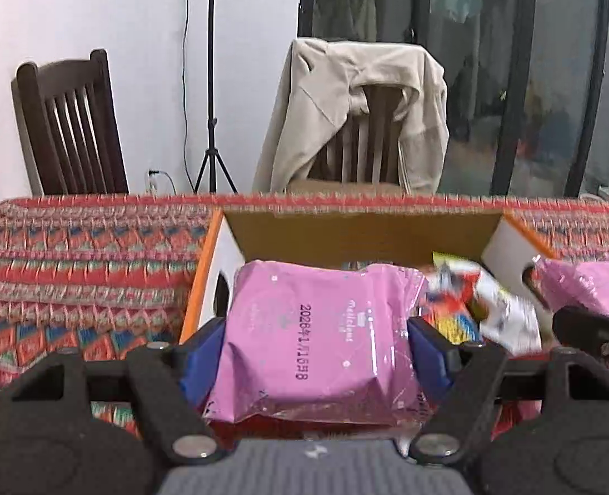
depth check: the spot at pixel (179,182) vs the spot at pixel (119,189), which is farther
the spot at pixel (179,182)

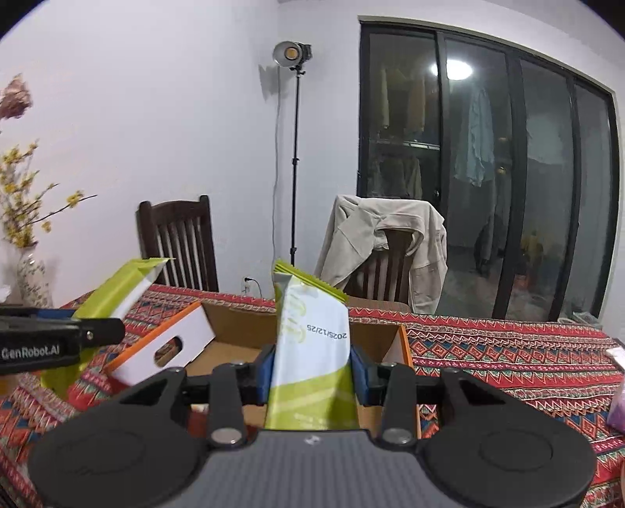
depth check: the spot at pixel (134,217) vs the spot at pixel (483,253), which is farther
the spot at pixel (483,253)

